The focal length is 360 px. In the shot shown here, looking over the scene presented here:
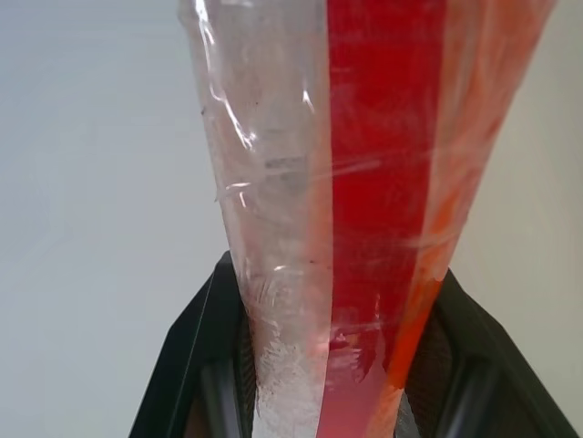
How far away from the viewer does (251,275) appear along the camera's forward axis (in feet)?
0.217

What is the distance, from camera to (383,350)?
6.7 cm

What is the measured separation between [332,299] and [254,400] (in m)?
0.032

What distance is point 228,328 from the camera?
0.064 m

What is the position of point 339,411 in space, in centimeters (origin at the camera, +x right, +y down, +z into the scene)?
(1.0, 4.0, 7.5)

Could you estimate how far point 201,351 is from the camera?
0.202 ft

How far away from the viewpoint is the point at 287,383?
7.3cm

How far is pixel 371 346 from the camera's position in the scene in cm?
6.6

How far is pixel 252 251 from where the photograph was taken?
0.212 ft

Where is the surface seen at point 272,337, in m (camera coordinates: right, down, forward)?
(-0.004, 0.023, 0.069)

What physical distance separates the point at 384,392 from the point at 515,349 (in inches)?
1.02

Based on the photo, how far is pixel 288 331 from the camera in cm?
6.8

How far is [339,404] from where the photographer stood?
0.243 ft

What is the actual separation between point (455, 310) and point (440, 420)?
1.9cm

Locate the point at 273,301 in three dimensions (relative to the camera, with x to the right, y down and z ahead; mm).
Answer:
(-3, 15, 66)
